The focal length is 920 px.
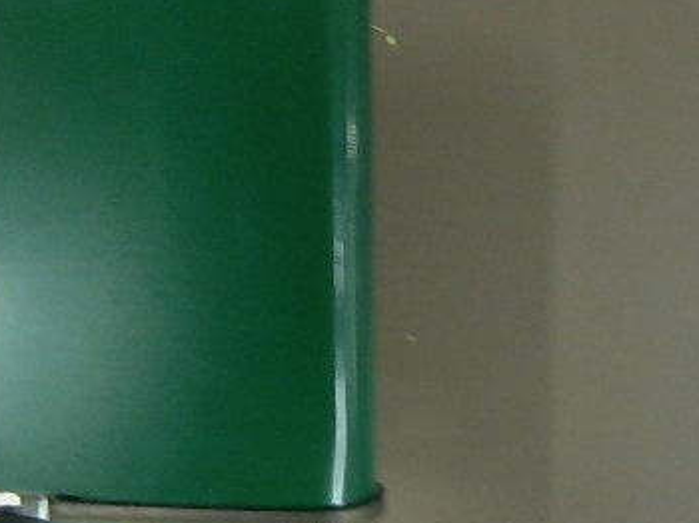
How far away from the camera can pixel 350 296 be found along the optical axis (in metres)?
0.231

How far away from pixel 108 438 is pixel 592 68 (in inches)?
6.88

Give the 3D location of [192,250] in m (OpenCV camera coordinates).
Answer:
(-0.038, -0.003, 0.234)

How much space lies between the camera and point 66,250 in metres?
0.240

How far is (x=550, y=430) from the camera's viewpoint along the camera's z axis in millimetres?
293

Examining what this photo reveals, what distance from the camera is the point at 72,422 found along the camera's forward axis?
243 millimetres

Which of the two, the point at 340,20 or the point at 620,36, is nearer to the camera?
the point at 340,20

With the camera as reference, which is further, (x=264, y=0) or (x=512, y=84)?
(x=512, y=84)

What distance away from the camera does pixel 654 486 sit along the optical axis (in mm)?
289

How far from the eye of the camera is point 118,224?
237mm

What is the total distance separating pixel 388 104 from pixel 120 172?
93 mm

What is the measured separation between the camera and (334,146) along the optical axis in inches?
8.93

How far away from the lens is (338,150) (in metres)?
0.227

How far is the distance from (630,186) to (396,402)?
10.2 centimetres

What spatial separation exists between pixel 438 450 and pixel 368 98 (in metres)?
0.125

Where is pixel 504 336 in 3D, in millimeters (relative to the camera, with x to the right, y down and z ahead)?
(50, 24, 293)

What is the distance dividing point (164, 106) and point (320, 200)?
44 millimetres

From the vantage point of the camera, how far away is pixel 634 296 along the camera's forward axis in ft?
0.932

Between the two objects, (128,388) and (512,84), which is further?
(512,84)

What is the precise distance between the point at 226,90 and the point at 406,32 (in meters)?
0.082

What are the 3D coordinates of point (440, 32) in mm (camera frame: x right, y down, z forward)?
(28, -71, 287)
